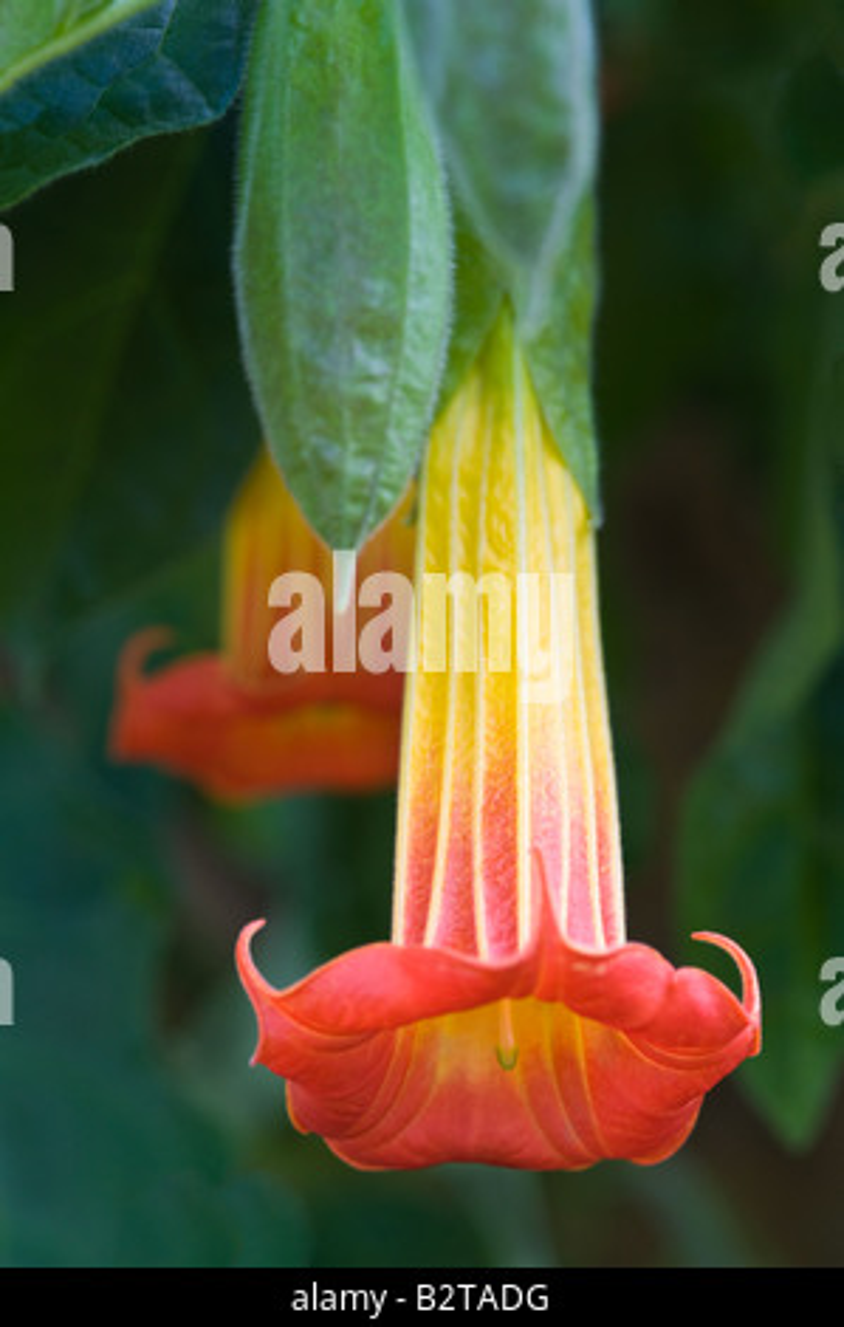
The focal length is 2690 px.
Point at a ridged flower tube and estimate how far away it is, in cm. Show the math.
Location: (501, 865)
Edge pixels: (501, 1161), (509, 331)
Span in pixels = sqrt((509 - 501)**2 + (1161 - 331)**2) = 830 px
Real span ~ 14.7 cm
Depth = focal length * real span / span in pixels = 2690 * 14.7 / 830 = 47.6 cm
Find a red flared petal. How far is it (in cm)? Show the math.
Location: (498, 1051)
Edge pixels: (255, 1057), (757, 1046)
Span in pixels = sqrt((757 - 255)**2 + (1057 - 1046)**2) = 502 px
Real span ~ 8.6 cm
Depth = focal length * real span / span in pixels = 2690 * 8.6 / 502 = 46.1 cm
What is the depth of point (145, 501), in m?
0.617
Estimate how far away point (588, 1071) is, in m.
0.470
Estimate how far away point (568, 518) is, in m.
0.501
